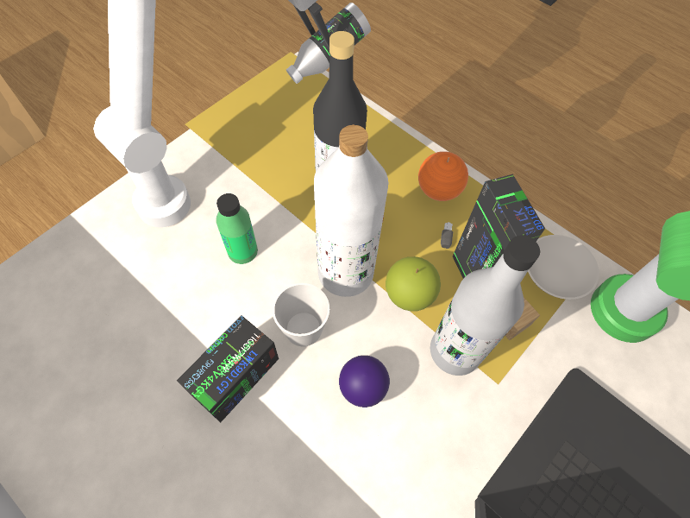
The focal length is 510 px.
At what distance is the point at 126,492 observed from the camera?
653 mm

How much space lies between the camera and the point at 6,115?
185.1 centimetres

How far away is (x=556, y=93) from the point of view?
2.211 meters

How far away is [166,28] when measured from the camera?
2.344m

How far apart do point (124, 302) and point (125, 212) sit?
0.164 meters

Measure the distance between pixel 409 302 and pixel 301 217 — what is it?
24.3cm

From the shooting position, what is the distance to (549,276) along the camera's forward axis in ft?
2.654

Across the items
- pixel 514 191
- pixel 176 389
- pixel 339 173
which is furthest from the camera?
pixel 176 389

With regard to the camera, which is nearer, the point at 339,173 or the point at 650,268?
the point at 339,173

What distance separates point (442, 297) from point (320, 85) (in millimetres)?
490

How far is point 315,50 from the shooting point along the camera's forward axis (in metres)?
0.867

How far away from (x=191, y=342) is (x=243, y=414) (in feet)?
0.439

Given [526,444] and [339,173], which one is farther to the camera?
[526,444]

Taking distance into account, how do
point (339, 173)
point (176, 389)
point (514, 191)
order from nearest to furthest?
point (339, 173) → point (514, 191) → point (176, 389)

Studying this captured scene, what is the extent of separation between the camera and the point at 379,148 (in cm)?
92.9

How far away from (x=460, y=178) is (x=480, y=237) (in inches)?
6.00

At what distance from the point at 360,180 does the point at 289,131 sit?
0.424 meters

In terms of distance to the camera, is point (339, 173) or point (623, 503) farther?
point (623, 503)

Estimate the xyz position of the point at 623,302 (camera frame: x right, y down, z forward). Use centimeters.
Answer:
(39.9, 6.3, 73.8)

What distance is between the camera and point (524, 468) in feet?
2.188

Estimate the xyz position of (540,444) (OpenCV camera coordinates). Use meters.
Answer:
(0.259, 0.245, 0.682)

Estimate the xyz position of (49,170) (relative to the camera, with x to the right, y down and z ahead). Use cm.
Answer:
(-112.2, -33.6, 195.1)

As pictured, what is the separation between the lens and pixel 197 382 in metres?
0.648
